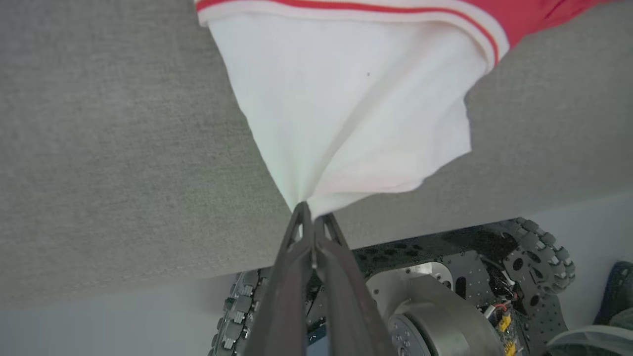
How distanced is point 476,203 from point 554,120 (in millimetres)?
77

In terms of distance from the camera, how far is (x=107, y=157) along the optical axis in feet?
0.426

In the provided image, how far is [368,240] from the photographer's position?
173mm

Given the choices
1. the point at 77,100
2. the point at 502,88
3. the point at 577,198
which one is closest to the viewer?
the point at 77,100

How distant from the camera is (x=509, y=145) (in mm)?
159

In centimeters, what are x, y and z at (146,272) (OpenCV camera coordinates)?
(-10.6, 6.4, 15.0)

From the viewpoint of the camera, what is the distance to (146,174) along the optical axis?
0.442 ft

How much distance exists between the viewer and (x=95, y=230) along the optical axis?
13.9 cm

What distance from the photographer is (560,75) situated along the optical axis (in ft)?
0.498

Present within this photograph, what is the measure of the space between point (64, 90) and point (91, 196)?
0.058m

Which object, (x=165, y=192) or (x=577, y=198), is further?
(x=577, y=198)

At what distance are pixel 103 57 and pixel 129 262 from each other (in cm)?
11.8

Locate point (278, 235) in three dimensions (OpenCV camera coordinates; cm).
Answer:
(-2.3, 4.1, 15.6)

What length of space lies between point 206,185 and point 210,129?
3.3cm

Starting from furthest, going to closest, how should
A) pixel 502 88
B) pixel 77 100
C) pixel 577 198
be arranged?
1. pixel 577 198
2. pixel 502 88
3. pixel 77 100

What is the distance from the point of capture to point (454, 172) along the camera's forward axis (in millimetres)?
162

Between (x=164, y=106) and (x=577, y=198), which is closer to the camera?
(x=164, y=106)

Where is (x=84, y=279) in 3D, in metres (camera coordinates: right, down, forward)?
(-0.144, 0.068, 0.146)

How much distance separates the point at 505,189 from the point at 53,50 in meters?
0.285

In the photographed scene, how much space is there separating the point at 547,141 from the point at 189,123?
23.2cm

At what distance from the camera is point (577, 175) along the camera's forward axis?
171 millimetres

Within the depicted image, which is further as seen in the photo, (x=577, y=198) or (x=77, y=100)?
(x=577, y=198)

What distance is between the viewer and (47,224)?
0.441 feet
